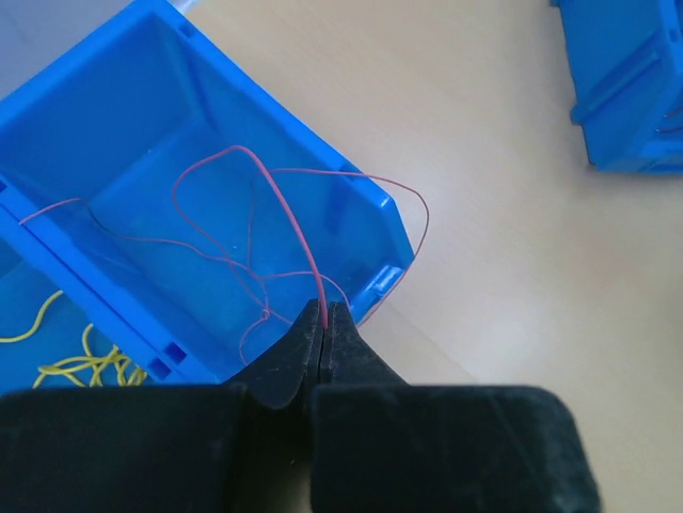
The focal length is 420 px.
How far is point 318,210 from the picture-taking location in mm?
322

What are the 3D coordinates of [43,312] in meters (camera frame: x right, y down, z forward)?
(-0.223, 0.037, 0.306)

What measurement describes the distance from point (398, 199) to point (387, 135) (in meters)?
0.061

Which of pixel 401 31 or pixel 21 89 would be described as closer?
pixel 21 89

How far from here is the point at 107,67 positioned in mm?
256

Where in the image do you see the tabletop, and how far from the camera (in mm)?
(512, 235), 370 mm

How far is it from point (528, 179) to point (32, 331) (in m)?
0.428

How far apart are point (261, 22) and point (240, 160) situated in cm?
14.2

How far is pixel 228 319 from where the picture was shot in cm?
32.7

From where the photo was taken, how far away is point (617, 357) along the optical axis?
1.170 feet

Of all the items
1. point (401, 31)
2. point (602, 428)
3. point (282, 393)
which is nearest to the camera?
point (282, 393)

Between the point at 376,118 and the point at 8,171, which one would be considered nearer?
the point at 8,171

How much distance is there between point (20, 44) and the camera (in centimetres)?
30.0

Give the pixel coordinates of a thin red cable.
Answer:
[286,208]

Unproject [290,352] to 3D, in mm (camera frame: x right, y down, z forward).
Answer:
(-12, 20, 95)

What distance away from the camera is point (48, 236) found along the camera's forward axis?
0.220 m

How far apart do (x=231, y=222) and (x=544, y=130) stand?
0.996 feet

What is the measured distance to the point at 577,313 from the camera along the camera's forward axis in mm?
361

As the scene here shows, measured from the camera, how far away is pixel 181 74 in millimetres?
302
